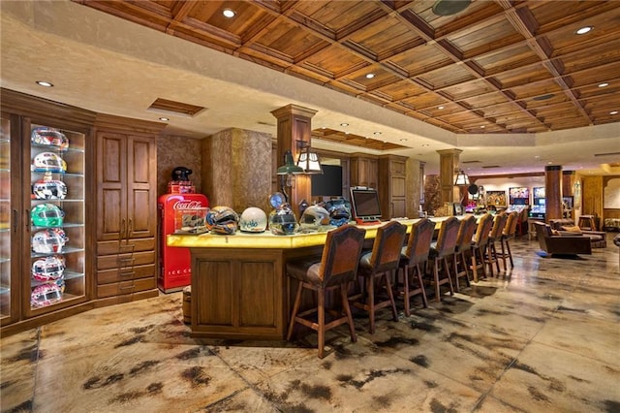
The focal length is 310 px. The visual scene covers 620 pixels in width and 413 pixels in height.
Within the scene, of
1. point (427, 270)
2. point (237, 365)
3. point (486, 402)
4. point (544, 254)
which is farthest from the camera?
point (544, 254)

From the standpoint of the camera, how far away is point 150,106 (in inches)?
155

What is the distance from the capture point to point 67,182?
3.96 m

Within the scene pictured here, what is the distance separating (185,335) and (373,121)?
12.3ft

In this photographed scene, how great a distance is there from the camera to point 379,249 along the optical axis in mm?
2998

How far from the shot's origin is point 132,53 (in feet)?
8.15

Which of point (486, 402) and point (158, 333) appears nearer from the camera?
point (486, 402)

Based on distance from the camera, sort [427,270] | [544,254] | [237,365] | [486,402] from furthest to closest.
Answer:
[544,254] → [427,270] → [237,365] → [486,402]

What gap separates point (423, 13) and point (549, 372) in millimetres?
2985

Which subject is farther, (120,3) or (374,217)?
(374,217)

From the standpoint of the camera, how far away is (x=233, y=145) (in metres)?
4.98

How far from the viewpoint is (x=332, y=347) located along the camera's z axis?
2.81m

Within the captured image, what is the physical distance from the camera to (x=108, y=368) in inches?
98.6

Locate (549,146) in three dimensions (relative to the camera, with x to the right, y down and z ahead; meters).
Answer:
(5.30, -1.32, 6.93)

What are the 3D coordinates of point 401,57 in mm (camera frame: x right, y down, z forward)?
(974, -1582, 3338)

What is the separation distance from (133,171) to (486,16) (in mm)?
4411

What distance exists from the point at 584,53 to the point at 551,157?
6675 mm

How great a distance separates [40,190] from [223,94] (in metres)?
2.31

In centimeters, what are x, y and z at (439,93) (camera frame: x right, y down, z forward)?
(183, -160, 445)

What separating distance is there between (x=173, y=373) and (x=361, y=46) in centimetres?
333

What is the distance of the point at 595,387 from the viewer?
2205mm

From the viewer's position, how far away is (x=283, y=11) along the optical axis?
2.45 m

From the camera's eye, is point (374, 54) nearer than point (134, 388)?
No
